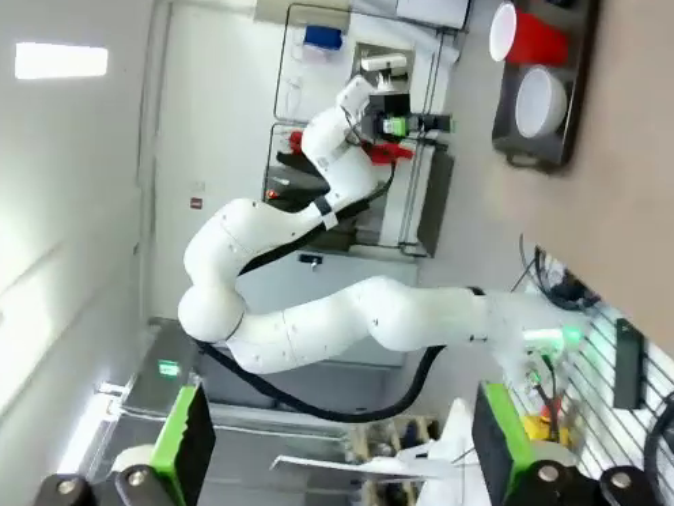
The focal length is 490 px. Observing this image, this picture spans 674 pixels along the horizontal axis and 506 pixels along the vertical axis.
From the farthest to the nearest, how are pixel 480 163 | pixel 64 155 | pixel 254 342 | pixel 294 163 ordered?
pixel 294 163 → pixel 480 163 → pixel 64 155 → pixel 254 342

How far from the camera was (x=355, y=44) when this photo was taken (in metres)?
4.212

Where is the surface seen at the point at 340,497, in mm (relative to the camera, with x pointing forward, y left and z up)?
(3929, -31, -2114)

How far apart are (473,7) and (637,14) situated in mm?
3943

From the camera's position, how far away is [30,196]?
260.7 cm

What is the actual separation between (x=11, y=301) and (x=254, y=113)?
2.696m

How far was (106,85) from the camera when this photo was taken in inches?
130.33

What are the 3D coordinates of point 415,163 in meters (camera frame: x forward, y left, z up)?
(4.623, -0.746, 0.850)

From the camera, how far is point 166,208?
14.855 feet

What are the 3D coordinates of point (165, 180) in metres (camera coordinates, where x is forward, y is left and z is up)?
(4.459, 1.630, 0.690)

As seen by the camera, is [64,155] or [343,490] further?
[343,490]

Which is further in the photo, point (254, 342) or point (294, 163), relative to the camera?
point (294, 163)

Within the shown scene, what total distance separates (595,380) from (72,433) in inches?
147.25

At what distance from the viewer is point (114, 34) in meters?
3.261

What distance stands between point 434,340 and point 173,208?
4.098m

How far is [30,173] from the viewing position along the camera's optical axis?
2.576 metres

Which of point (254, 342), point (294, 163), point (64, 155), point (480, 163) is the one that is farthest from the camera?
point (294, 163)

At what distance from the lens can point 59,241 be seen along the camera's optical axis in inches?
116.95

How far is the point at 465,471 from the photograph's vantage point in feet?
3.592

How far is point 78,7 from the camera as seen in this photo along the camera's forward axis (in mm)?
2700

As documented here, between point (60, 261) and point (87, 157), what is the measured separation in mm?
789

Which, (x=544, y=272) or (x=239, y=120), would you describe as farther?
(x=239, y=120)

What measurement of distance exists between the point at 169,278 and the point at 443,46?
343.3 cm
